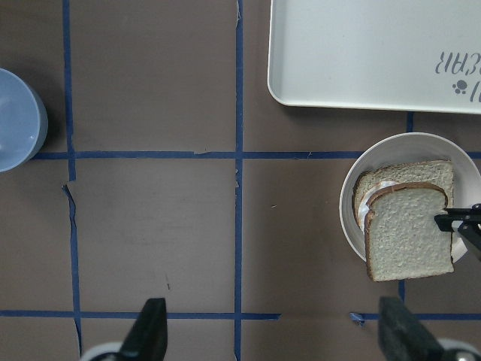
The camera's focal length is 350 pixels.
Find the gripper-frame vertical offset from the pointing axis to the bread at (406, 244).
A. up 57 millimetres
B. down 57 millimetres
B
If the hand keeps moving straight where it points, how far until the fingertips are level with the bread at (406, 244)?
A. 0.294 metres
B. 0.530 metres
A
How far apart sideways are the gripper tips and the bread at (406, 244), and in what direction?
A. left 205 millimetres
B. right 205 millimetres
B
